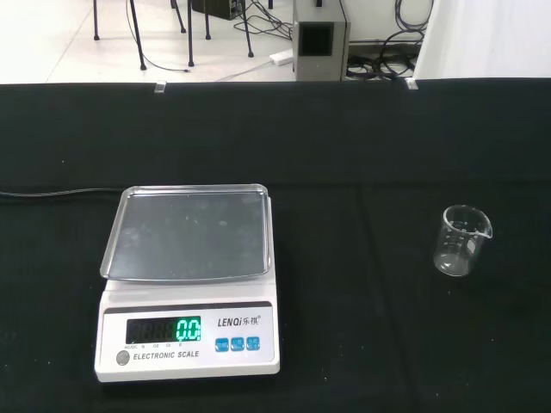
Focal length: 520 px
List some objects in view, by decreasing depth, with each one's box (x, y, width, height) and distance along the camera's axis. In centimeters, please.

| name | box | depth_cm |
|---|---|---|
| black cable | [233, 0, 60, 40] | 303.0 |
| white power strip | [269, 49, 25, 17] | 272.2 |
| gray computer tower | [293, 0, 58, 81] | 213.0 |
| clear glass beaker | [434, 205, 58, 71] | 66.1 |
| white electronic scale | [95, 185, 185, 197] | 57.3 |

